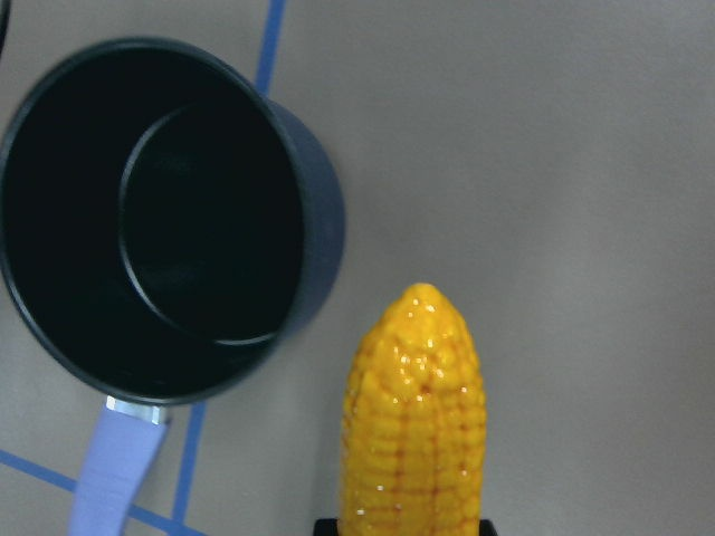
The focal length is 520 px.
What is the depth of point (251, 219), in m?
0.323
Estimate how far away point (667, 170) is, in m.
0.268
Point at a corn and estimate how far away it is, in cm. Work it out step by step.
Location: (413, 407)
Edge pixels: (343, 408), (485, 413)
Size in the image = sqrt((485 - 343)^2 + (413 - 408)^2) = 142 px
Actual size ≈ 3.9 cm
Depth = focal length * actual size / size in the image = 520 * 3.9 / 142 = 14.3 cm
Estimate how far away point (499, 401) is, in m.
0.301
